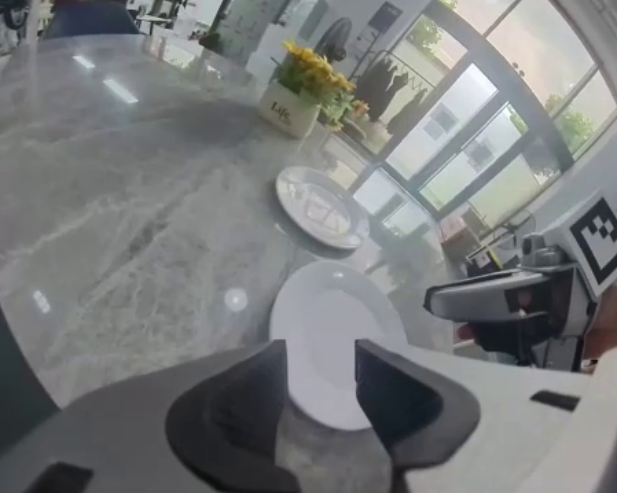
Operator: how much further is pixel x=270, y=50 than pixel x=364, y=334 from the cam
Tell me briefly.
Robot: About 214 cm further away.
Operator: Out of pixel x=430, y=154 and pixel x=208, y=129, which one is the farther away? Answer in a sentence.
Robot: Pixel x=430, y=154 sits farther back.
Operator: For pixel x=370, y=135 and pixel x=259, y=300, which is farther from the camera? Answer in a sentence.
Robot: It would be pixel x=370, y=135.
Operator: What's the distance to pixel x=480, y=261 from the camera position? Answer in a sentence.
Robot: It's 274 cm away.
